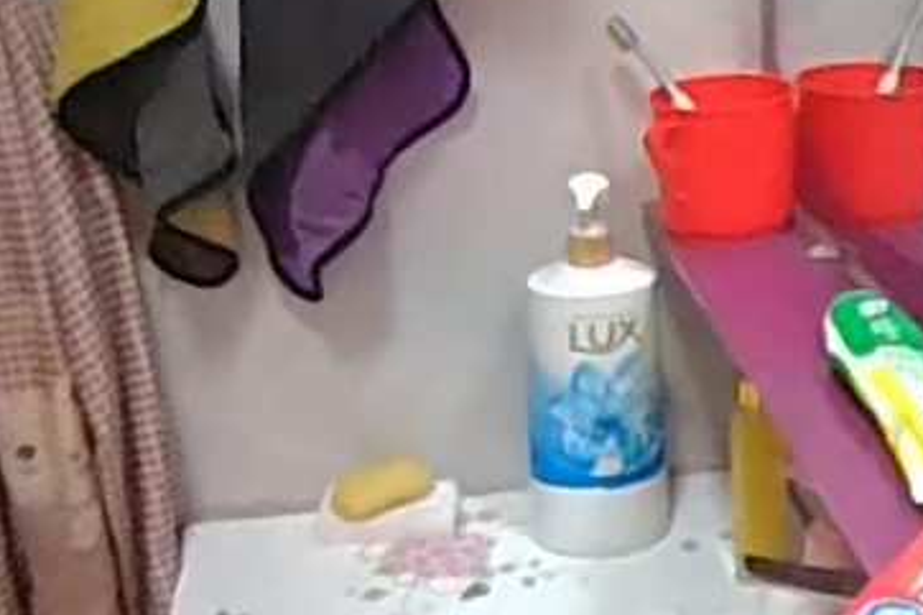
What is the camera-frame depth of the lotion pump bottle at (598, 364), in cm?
109.7
